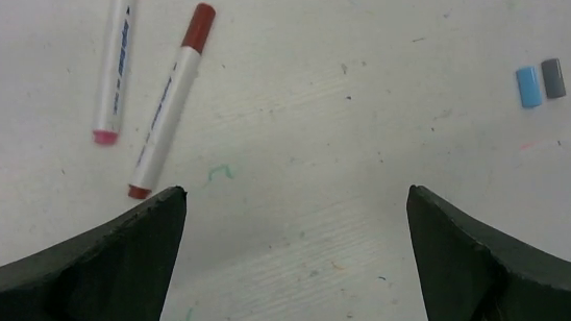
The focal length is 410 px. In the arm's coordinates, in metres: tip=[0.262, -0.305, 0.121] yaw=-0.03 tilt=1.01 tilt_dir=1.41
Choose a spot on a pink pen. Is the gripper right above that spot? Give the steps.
Pink pen: at (106, 121)
Going straight down, the gripper lands at: (271, 192)
Error right in the picture ~ -0.094 m
Error up in the picture ~ 0.039 m
Picture right, in the arm's axes = (cos(yaw), sin(yaw)) = (cos(-0.03), sin(-0.03)) = (1.000, -0.030)
Picture up, in the arm's axes = (-sin(yaw), cos(yaw)) = (0.030, 1.000)
Move = error right * picture right + error up * picture up = -0.094 * (1.000, -0.030) + 0.039 * (0.030, 1.000) = (-0.093, 0.042) m
Target = tip + move = (0.262, -0.305) + (-0.093, 0.042) = (0.169, -0.263) m
Distance to move = sqrt((-0.093)**2 + 0.042**2) = 0.102 m
Lined up (within 0.02 m)? 0.102 >= 0.02, so no
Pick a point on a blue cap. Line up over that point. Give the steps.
Blue cap: at (528, 81)
Going straight down, the gripper lands at: (271, 192)
Error right in the picture ~ 0.195 m
Error up in the picture ~ 0.085 m
Picture right, in the arm's axes = (cos(yaw), sin(yaw)) = (cos(-0.03), sin(-0.03)) = (1.000, -0.030)
Picture up, in the arm's axes = (-sin(yaw), cos(yaw)) = (0.030, 1.000)
Move = error right * picture right + error up * picture up = 0.195 * (1.000, -0.030) + 0.085 * (0.030, 1.000) = (0.198, 0.079) m
Target = tip + move = (0.262, -0.305) + (0.198, 0.079) = (0.460, -0.226) m
Distance to move = sqrt(0.198**2 + 0.079**2) = 0.213 m
Lined up already (within 0.02 m)? 0.213 >= 0.02, so no
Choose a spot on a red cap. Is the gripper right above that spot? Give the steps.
Red cap: at (204, 14)
Going straight down, the gripper lands at: (271, 192)
Error right in the picture ~ -0.044 m
Error up in the picture ~ 0.108 m
Picture right, in the arm's axes = (cos(yaw), sin(yaw)) = (cos(-0.03), sin(-0.03)) = (1.000, -0.030)
Picture up, in the arm's axes = (-sin(yaw), cos(yaw)) = (0.030, 1.000)
Move = error right * picture right + error up * picture up = -0.044 * (1.000, -0.030) + 0.108 * (0.030, 1.000) = (-0.041, 0.109) m
Target = tip + move = (0.262, -0.305) + (-0.041, 0.109) = (0.221, -0.196) m
Distance to move = sqrt((-0.041)**2 + 0.109**2) = 0.116 m
Lined up (within 0.02 m)? 0.116 >= 0.02, so no
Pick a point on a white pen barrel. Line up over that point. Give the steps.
White pen barrel: at (178, 84)
Going straight down, the gripper lands at: (271, 192)
Error right in the picture ~ -0.058 m
Error up in the picture ~ 0.063 m
Picture right, in the arm's axes = (cos(yaw), sin(yaw)) = (cos(-0.03), sin(-0.03)) = (1.000, -0.030)
Picture up, in the arm's axes = (-sin(yaw), cos(yaw)) = (0.030, 1.000)
Move = error right * picture right + error up * picture up = -0.058 * (1.000, -0.030) + 0.063 * (0.030, 1.000) = (-0.056, 0.065) m
Target = tip + move = (0.262, -0.305) + (-0.056, 0.065) = (0.206, -0.240) m
Distance to move = sqrt((-0.056)**2 + 0.065**2) = 0.086 m
Lined up already (within 0.02 m)? 0.086 >= 0.02, so no
